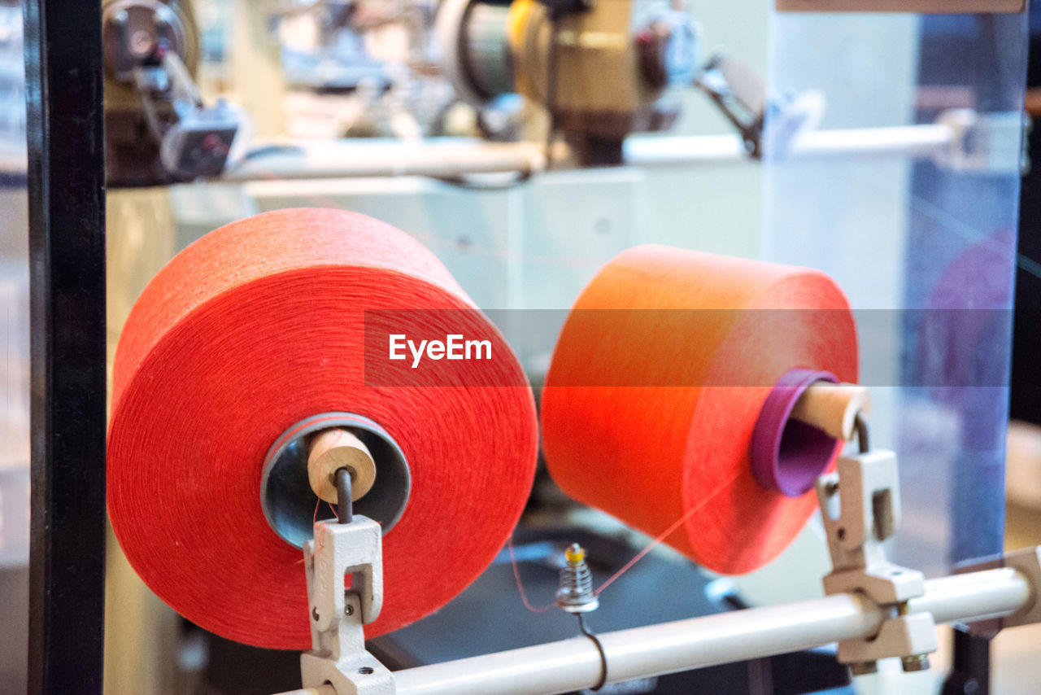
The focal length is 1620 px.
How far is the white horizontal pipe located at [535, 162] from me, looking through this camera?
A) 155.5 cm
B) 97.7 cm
A
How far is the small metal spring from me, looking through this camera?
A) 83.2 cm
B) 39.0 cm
A
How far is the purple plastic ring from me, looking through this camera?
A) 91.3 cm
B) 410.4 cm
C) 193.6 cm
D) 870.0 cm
A
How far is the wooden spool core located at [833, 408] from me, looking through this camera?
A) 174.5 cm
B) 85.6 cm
B
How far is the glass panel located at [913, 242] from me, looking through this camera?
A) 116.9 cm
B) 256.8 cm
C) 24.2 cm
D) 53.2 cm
A
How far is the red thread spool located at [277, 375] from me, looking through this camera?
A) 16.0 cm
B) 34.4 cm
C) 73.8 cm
C
